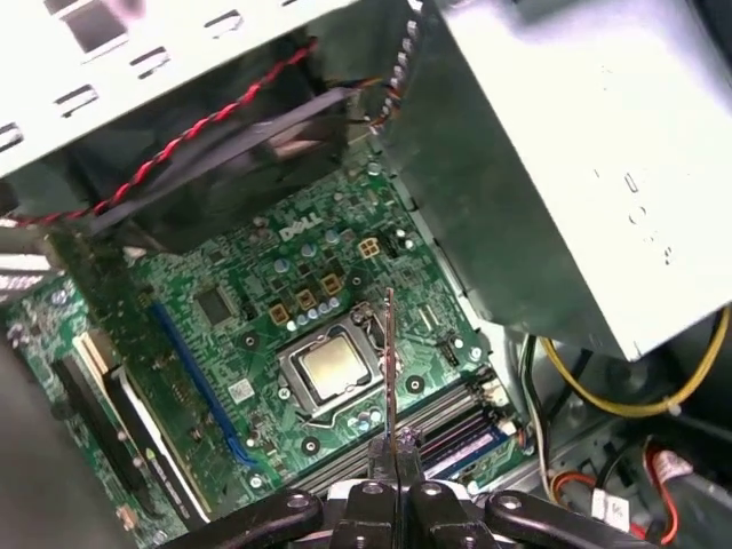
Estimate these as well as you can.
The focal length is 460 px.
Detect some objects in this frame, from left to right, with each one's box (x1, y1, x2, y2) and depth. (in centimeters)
1. green expansion card: [8, 153, 491, 547], 27.8 cm
2. silver CPU processor: [278, 311, 383, 419], 27.6 cm
3. metal computer case: [382, 0, 732, 359], 14.6 cm

